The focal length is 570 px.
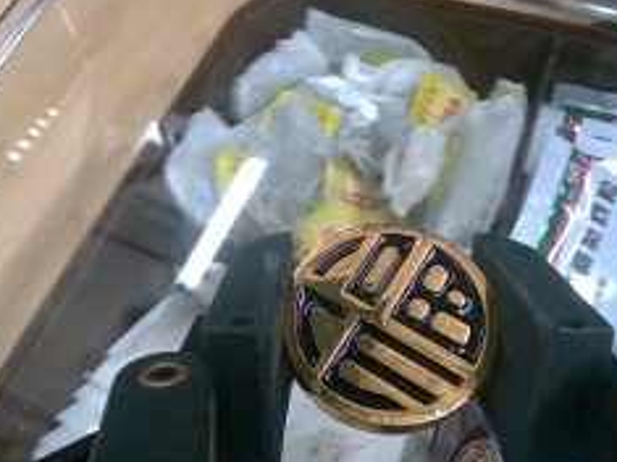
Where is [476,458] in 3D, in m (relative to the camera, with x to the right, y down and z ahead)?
(0.049, 0.067, 0.161)

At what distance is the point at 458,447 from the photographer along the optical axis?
0.546 ft

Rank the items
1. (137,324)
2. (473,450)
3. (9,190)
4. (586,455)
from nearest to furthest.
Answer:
1. (586,455)
2. (473,450)
3. (137,324)
4. (9,190)

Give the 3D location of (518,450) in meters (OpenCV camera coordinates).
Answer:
(0.029, 0.031, 0.077)

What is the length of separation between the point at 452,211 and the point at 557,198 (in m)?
0.035

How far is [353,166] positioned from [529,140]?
0.216 ft

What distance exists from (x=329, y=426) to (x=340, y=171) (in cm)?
9.7

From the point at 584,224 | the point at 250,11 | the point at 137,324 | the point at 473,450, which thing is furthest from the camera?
the point at 250,11

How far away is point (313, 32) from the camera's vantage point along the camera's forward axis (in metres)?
0.254

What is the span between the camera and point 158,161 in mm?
207

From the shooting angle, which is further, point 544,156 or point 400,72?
point 400,72

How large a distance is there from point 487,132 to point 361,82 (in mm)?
68

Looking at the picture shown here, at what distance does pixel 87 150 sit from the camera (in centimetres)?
29.1

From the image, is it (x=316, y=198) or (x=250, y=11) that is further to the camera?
(x=250, y=11)

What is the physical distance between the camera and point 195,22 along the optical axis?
334 millimetres

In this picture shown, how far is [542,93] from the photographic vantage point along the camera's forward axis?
218 millimetres

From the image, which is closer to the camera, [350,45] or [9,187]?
[350,45]

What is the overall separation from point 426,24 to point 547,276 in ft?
0.600

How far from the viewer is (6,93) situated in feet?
1.042

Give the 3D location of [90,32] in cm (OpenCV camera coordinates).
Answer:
(-12.5, -11.3, 33.7)

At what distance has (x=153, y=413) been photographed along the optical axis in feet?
0.205

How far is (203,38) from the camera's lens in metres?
0.326

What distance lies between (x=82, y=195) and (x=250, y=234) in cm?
12.2
